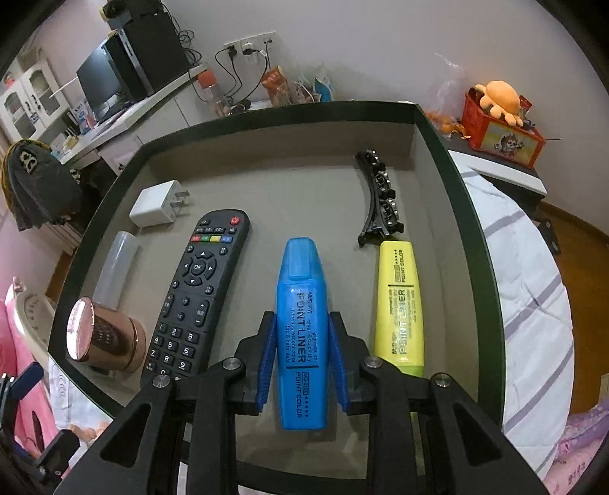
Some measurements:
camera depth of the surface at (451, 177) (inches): 4
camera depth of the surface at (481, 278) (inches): 3
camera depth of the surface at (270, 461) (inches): 4
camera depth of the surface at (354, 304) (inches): 5
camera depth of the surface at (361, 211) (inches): 6
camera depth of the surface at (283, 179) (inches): 8
